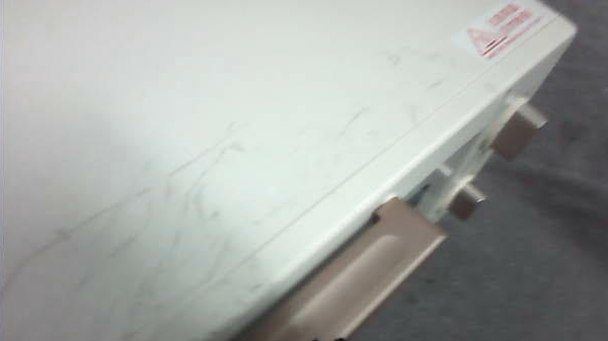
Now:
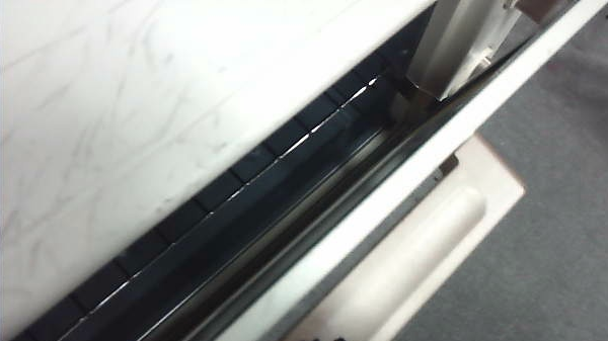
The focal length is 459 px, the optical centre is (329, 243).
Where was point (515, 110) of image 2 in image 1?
[496, 220]
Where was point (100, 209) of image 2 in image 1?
out of view
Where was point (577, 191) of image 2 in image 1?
[557, 294]
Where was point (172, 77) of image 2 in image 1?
[218, 230]
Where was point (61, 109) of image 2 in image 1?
[129, 257]
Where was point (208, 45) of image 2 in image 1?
[247, 203]
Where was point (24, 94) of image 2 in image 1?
[99, 245]
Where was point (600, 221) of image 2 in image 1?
[581, 322]
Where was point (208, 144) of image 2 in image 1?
[246, 284]
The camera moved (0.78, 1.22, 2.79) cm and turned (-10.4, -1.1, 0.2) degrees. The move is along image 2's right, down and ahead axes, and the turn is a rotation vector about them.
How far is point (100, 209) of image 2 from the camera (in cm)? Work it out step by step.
Match in image 1: out of view, so can't triangulate
Depth ≈ 11.1 cm
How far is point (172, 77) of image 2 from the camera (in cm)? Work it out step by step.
Match in image 1: (218, 230)
Lens distortion: small
Corrected for the turn = (218, 230) rotated by (10.4, 1.1, -0.2) degrees = (225, 146)
Shift in y = 146 - 77 = 69 px
Pixels from centre = 146 - 243 = -97 px
Depth = (focal length × move down - pixels from centre × move ahead) / shift = (459 × 1.22 - (-97) × 2.79) / 69 = (559.98 - (-270.63)) / 69 = 830.61 / 69 = 12.0 cm
